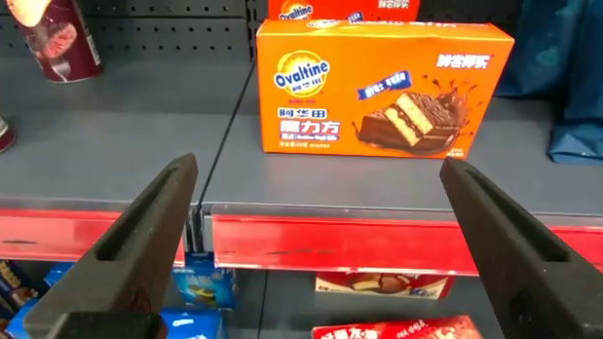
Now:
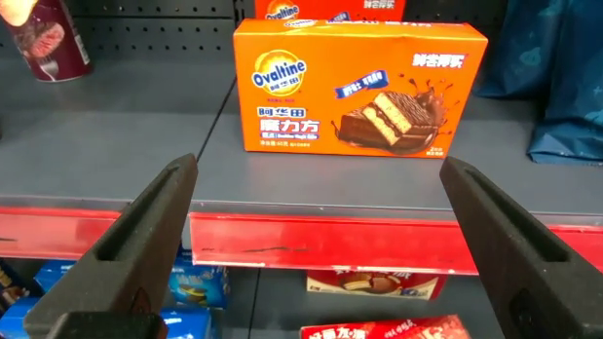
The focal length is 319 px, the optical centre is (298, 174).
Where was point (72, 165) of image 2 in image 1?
[90, 166]
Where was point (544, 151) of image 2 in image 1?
[564, 151]
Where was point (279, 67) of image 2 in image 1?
[301, 68]
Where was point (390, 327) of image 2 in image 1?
[402, 328]
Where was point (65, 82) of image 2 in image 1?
[77, 82]
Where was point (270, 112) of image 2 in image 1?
[291, 113]
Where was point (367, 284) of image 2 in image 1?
[376, 285]
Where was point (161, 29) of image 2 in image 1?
[172, 29]
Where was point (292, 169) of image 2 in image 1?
[313, 170]
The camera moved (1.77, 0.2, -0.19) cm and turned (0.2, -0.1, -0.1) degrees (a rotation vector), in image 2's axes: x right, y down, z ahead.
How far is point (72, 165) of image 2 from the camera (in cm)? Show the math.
Match in image 1: (90, 166)
Lens distortion: small
Corrected for the turn = (90, 166) rotated by (-0.2, 0.1, 0.1) degrees = (91, 167)
Parallax in x = 91 − 72 = 19 px
Pixels from centre = 91 − 298 = -207 px
Depth = (focal length × move right − pixels from centre × move ahead) ÷ parallax = (319 × 1.77 − (-207) × (-0.19)) ÷ 19 = (564.63 − 39.33) ÷ 19 = 525.3 ÷ 19 = 27.6 cm
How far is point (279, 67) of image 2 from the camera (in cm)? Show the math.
Match in image 1: (301, 68)
Lens distortion: small
Corrected for the turn = (301, 68) rotated by (-0.2, 0.1, 0.1) degrees = (302, 69)
Parallax in x = 302 − 279 = 23 px
Pixels from centre = 302 − 298 = 4 px
Depth = (focal length × move right − pixels from centre × move ahead) ÷ parallax = (319 × 1.77 − 4 × (-0.19)) ÷ 23 = (564.63 − (-0.76)) ÷ 23 = 565.39 ÷ 23 = 24.6 cm
